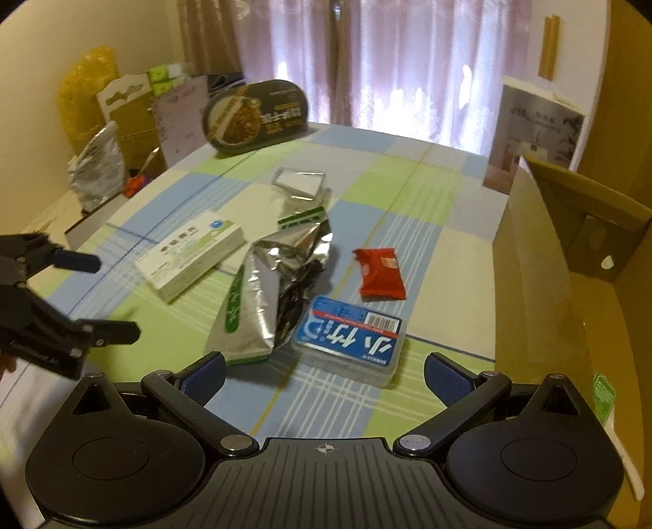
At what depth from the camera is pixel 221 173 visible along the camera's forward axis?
482 mm

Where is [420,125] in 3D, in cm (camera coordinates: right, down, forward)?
(45.7, -74.2, 126.1)

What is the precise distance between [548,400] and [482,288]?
0.256 meters

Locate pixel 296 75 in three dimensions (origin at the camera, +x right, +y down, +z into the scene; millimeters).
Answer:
(-136, -1022, 1259)

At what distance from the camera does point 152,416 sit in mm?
72

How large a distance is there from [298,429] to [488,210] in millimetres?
384

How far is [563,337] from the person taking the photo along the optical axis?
0.125 metres

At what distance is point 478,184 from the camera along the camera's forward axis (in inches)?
17.36

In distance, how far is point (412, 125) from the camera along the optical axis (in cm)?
128.5

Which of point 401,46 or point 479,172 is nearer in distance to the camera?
point 479,172

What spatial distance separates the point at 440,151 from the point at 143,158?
1.092 m

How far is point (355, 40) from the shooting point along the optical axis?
103.5cm

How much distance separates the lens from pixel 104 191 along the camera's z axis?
90.3 centimetres

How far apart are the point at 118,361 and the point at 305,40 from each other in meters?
1.482

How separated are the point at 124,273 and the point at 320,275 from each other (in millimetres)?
252

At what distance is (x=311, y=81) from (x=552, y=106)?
1.275m

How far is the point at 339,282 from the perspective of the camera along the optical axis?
31.0cm

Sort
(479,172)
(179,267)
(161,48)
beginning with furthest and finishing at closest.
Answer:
(161,48), (479,172), (179,267)

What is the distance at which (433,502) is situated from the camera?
3.9 centimetres

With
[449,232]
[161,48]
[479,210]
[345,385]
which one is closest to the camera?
[345,385]

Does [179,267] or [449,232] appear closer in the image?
[179,267]

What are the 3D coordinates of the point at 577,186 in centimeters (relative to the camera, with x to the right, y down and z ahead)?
(27.2, -10.2, 23.1)

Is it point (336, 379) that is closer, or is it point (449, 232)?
point (336, 379)
